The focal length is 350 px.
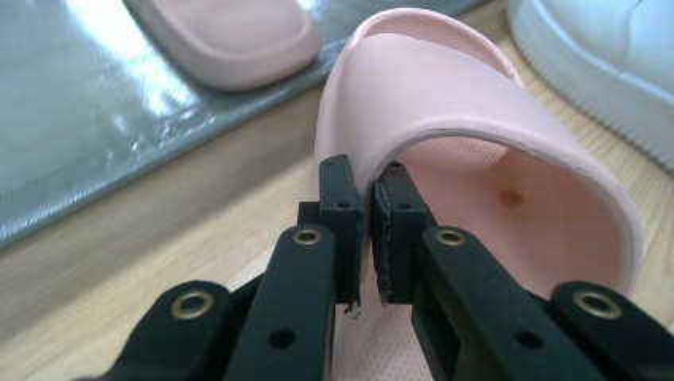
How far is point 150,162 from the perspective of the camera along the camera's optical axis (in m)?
0.184

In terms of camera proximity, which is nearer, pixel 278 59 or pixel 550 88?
pixel 278 59

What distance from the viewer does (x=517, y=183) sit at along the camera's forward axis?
153 millimetres

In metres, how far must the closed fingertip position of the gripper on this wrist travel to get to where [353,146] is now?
0.015

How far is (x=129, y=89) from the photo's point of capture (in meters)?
0.213

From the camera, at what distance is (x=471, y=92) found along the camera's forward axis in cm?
10.6

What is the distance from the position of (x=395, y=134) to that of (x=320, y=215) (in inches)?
1.31

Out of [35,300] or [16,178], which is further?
[16,178]

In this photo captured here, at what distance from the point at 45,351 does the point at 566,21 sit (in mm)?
326

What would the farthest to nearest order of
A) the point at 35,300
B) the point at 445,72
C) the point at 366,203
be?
the point at 35,300
the point at 445,72
the point at 366,203

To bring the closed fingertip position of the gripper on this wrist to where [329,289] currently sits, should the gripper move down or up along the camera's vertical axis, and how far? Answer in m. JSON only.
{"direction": "down", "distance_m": 0.022}

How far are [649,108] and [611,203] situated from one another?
0.478ft

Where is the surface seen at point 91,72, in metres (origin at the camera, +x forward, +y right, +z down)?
(0.221, -0.159, -0.077)

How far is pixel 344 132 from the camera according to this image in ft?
0.461

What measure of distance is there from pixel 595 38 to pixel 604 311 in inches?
8.48

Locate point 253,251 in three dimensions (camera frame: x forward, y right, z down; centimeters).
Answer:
(16.4, -4.0, 2.9)

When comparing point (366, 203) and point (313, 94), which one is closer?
point (366, 203)

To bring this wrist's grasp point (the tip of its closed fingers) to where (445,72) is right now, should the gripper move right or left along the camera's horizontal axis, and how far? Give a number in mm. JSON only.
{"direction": "right", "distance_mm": 34}

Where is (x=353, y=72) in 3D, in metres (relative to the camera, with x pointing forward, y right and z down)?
(0.159, 0.008, -0.055)

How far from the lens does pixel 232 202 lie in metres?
0.178

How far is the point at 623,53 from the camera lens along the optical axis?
0.196 metres

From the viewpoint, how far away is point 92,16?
0.252m

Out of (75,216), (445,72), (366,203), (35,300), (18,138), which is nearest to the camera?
(366,203)

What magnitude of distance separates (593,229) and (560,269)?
22 millimetres

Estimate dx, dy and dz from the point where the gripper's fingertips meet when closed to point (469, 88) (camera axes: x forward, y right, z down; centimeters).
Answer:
(0.2, 3.7, -2.8)

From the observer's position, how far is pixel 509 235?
0.494 ft

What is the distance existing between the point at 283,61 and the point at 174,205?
102 millimetres
